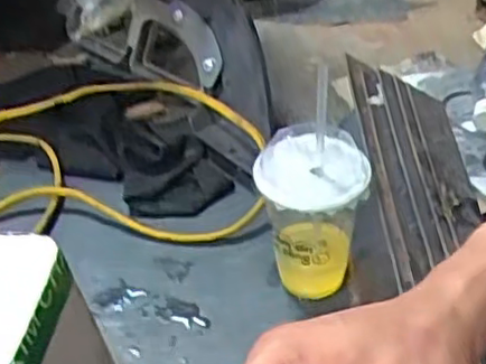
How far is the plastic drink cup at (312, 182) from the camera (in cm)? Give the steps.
Edge pixels: (325, 65), (302, 299)
Physical size ≈ 19.9 cm
Size in pixels = √((325 - 302)² + (299 - 65)²) = 235 px
Focal length ≈ 740 px
Distance = focal length × physical size / size in pixels = 740 × 19.9 / 235 = 62.7 cm
